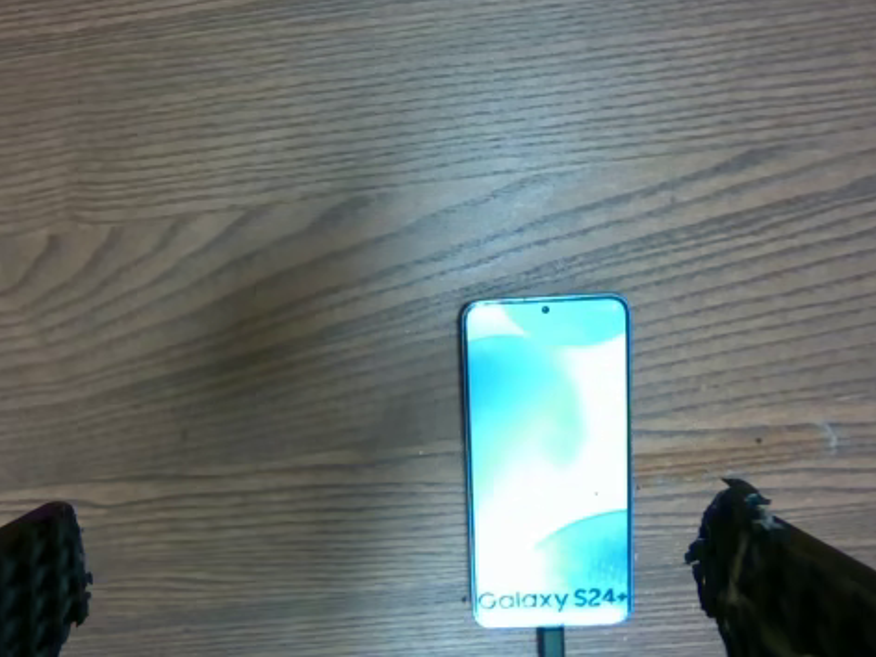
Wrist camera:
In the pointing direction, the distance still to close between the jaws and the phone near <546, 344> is 17 cm.
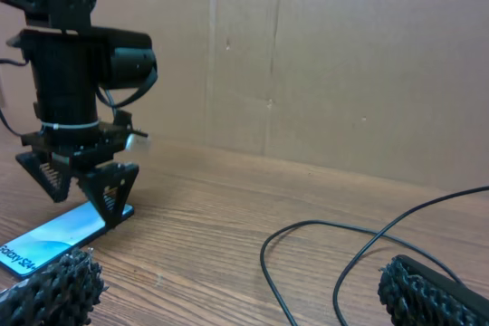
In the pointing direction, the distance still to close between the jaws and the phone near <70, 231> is 23 cm.
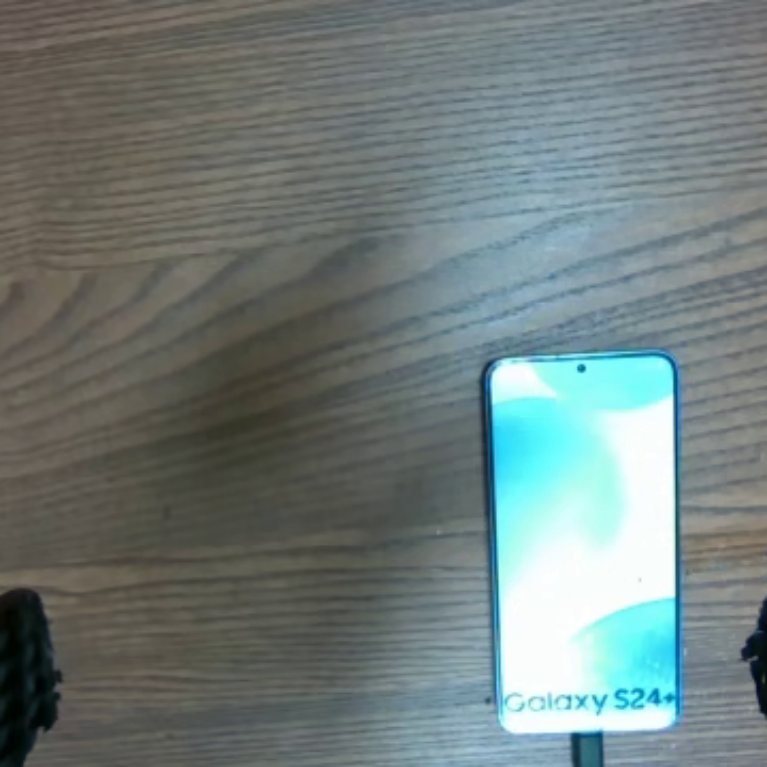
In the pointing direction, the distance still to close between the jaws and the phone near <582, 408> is 17 cm.
